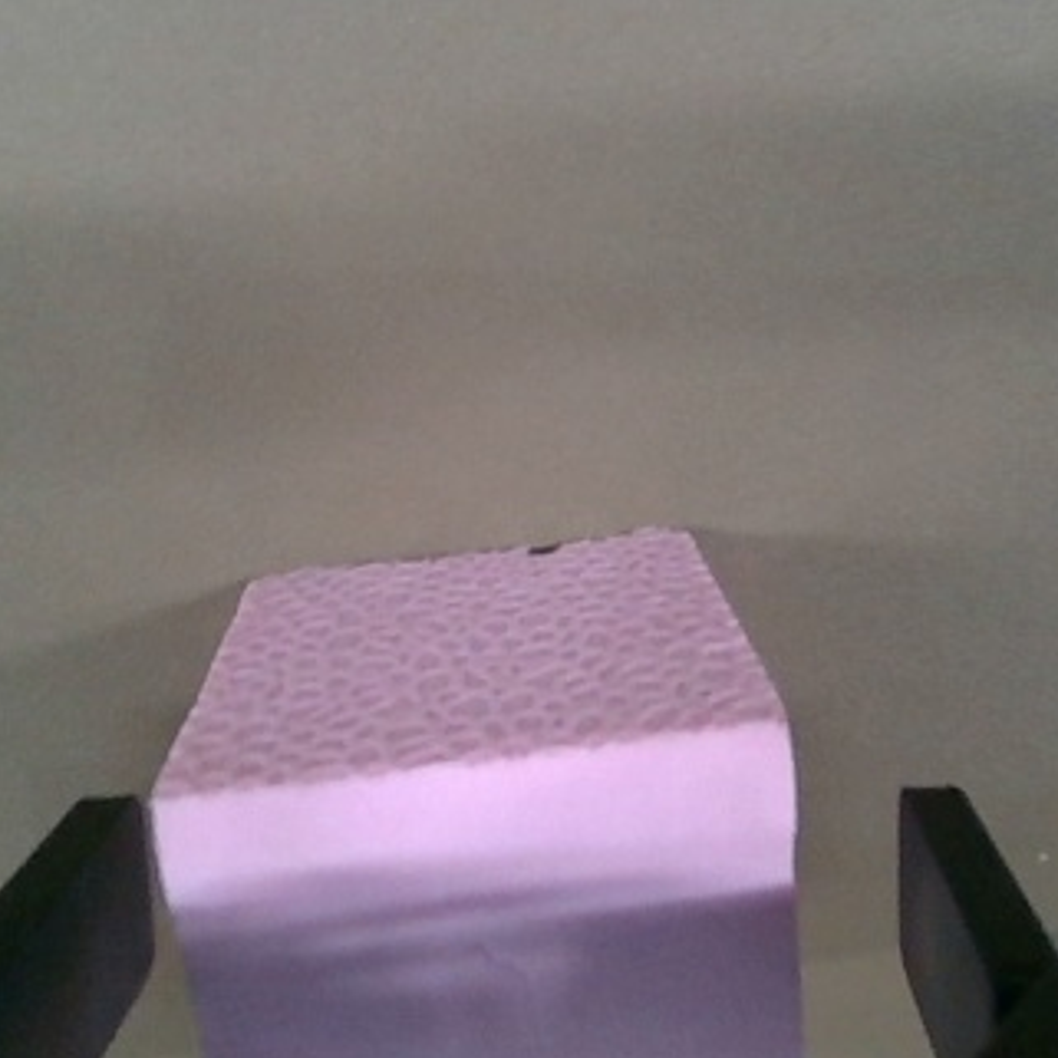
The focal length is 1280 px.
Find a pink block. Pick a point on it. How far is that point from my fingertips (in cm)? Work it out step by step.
Where the fingertips would meet: pixel (530, 809), depth ~ 16.4 cm
Pink block: pixel (479, 799), depth ~ 12.1 cm
Forward = object depth - fingertip depth = 12.1 - 16.4 = -4.3 cm
Right of the fingertips ~ -0.2 cm
Down from the fingertips ~ -1.6 cm
Straight-line distance = sqrt(forward**2 + right**2 + down**2) = sqrt((-4.3)**2 + (-0.2)**2 + (-1.6)**2) = 4.6 cm
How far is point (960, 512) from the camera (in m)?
0.179
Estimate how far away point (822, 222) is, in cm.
16.3
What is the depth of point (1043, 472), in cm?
17.9
